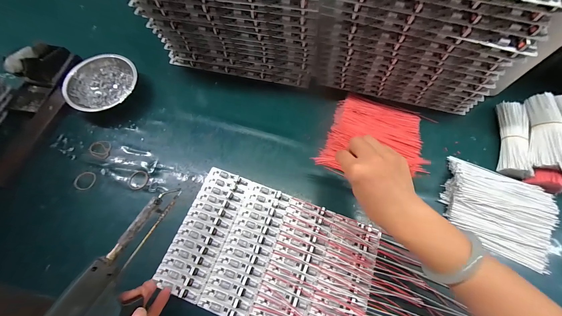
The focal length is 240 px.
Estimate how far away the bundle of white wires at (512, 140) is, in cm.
44.3
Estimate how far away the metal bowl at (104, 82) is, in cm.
47.1
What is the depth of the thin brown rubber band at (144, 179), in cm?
41.4
